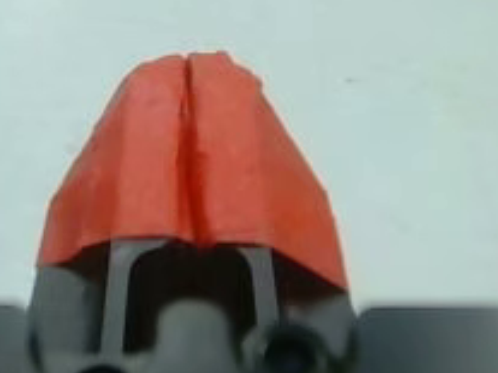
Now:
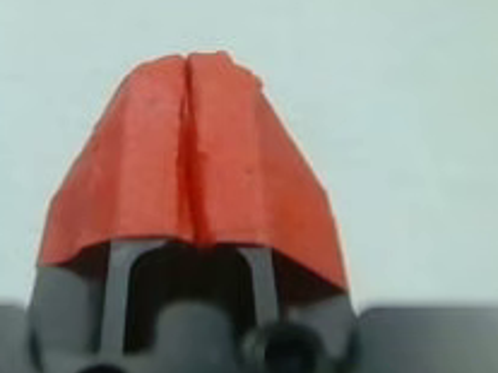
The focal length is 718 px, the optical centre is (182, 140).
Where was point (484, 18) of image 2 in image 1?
out of view
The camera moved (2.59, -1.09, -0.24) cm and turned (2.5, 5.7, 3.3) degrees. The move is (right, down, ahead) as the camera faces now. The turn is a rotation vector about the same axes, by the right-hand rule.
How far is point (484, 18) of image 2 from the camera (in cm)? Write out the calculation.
Same point in image 1: out of view, so can't triangulate
Depth by eye ~ 48.0 cm
